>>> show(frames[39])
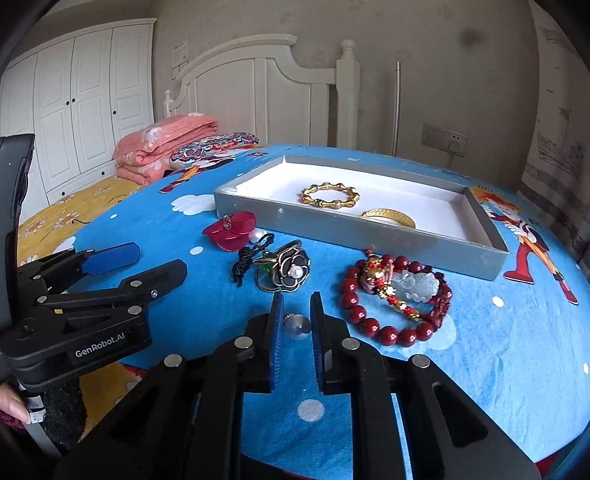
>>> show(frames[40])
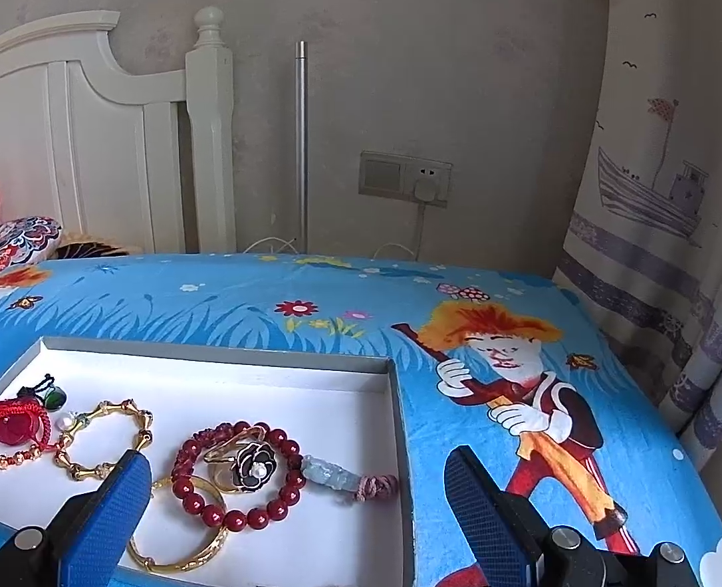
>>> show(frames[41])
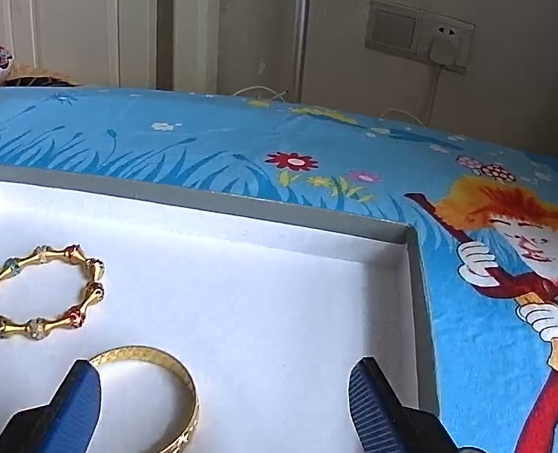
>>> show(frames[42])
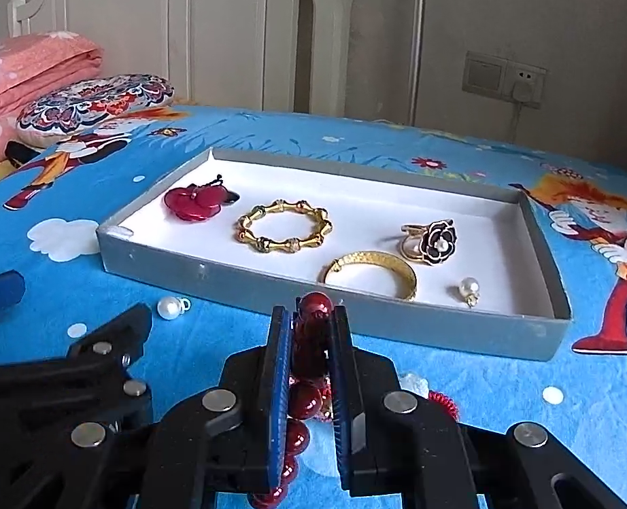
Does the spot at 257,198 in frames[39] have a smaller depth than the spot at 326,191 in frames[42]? yep
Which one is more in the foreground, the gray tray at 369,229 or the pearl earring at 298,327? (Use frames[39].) pearl earring
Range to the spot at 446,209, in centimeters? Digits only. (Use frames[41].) 35.0
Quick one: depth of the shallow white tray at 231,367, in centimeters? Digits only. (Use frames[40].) 28.4
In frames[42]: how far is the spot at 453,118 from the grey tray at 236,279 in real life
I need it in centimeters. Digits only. 78.5
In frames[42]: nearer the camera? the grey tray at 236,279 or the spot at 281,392 spot at 281,392
